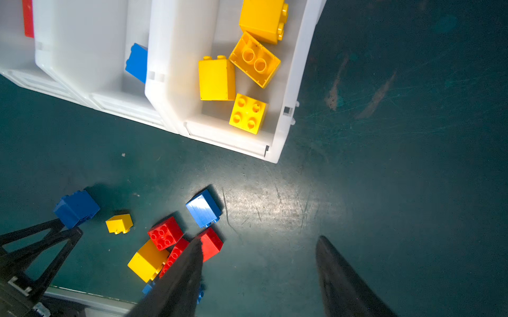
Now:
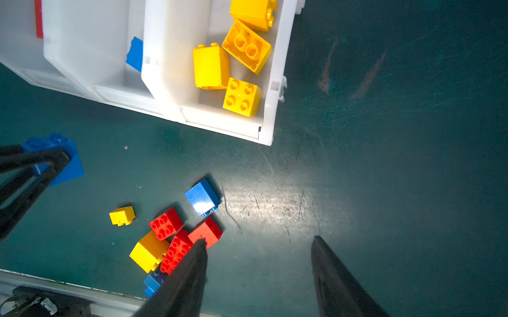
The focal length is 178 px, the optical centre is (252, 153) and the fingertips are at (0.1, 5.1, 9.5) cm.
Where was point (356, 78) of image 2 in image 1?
[364, 98]
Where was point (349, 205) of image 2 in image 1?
[350, 221]
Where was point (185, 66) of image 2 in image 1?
[190, 79]
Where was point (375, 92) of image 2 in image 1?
[383, 112]
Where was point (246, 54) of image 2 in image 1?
[254, 68]
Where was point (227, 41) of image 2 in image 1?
[235, 53]
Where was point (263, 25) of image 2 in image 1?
[273, 39]
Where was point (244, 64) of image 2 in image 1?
[252, 79]
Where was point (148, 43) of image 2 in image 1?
[153, 57]
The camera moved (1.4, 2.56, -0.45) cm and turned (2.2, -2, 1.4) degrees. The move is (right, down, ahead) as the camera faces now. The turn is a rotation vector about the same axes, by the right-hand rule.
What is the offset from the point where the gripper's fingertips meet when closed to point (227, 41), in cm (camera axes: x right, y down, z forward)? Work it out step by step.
Same point in image 1: (235, 53)
Lens distortion: small
With the camera's turn undone = (235, 53) rotated by (-2.2, 2, -1.4) degrees = (239, 62)
Parallax in y = 62 - 41 = 21 px
Pixels from centre = 62 - 153 = -91 px
Depth = (focal length * move down - pixels from centre * move ahead) / parallax = (178 * 2.56 - (-91) * (-0.45)) / 21 = (455.68 - 40.95) / 21 = 414.73 / 21 = 19.7 cm
Right of the camera ≈ -2.8 cm
Down from the camera ≈ -11.5 cm
From the fingertips = (right, down, depth) - fingertips = (-2.8, -11.5, 19.7) - (0.1, 5.1, 9.5) = (-2.9, -16.6, 10.2) cm
Between the fingers? no
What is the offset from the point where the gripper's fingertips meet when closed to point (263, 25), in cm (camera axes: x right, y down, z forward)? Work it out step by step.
Same point in image 1: (273, 39)
Lens distortion: small
With the camera's turn undone = (273, 39) rotated by (-2.2, 2, -1.4) degrees = (276, 47)
Parallax in y = 47 - 25 = 22 px
Pixels from centre = 47 - 153 = -106 px
Depth = (focal length * move down - pixels from centre * move ahead) / parallax = (178 * 2.56 - (-106) * (-0.45)) / 22 = (455.68 - 47.7) / 22 = 407.98 / 22 = 18.5 cm
Right of the camera ≈ 1.1 cm
Down from the camera ≈ -12.4 cm
From the fingertips = (right, down, depth) - fingertips = (1.1, -12.4, 18.5) - (0.1, 5.1, 9.5) = (1.0, -17.5, 9.0) cm
Between the fingers? no
